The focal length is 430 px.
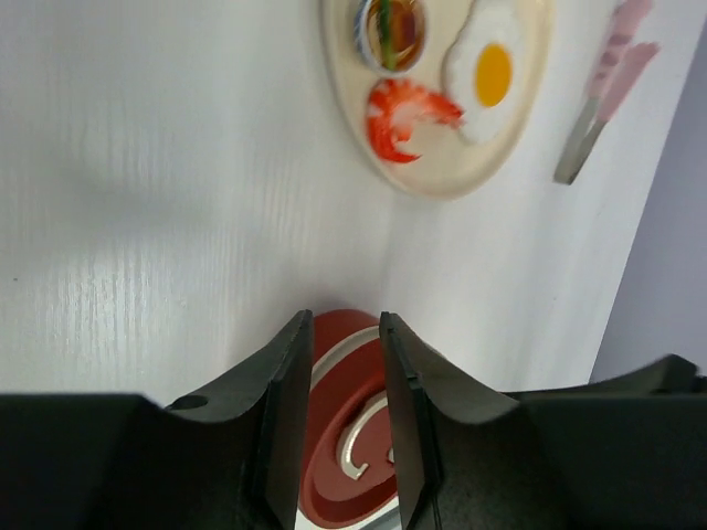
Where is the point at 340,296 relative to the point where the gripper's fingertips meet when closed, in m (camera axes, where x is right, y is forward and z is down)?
(-0.007, 0.125, -0.002)

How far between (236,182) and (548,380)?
527 millimetres

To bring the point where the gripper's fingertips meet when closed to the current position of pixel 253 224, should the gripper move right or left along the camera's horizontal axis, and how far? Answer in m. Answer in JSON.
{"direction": "left", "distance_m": 0.050}

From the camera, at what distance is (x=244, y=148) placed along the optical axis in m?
0.204

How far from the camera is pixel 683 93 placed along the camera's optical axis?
0.654 m

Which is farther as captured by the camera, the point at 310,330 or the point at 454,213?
the point at 454,213

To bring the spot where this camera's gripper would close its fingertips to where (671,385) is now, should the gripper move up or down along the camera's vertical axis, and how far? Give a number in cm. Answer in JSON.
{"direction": "down", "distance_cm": 2.4}

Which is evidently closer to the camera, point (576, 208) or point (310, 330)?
point (310, 330)

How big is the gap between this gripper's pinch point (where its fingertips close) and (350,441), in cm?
9.7

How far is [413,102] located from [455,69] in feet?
0.153

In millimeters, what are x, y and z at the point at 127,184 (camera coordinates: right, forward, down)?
(-93, 176, -35)

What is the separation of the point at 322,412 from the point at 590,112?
38.9 centimetres

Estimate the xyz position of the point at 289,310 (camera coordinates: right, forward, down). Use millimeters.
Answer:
(-38, 251, 24)

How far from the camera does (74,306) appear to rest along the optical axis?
17.6 cm

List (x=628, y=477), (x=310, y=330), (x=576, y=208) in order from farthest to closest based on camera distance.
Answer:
(x=576, y=208), (x=310, y=330), (x=628, y=477)

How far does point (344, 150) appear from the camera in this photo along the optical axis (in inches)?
9.57

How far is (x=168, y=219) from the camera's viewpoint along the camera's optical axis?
0.190 metres

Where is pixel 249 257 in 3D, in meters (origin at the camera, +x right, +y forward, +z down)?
(-0.055, 0.223, -0.006)

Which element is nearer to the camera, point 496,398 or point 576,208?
point 496,398

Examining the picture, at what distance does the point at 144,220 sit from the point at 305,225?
0.085 meters

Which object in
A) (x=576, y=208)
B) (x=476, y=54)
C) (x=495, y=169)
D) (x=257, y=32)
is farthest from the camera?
(x=576, y=208)

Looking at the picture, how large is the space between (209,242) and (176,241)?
16 millimetres

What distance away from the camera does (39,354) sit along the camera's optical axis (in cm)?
17.2

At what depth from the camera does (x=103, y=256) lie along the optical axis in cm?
17.7

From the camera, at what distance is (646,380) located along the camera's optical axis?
0.167 meters

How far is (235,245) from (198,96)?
2.78 inches

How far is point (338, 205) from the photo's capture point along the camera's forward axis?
0.252 m
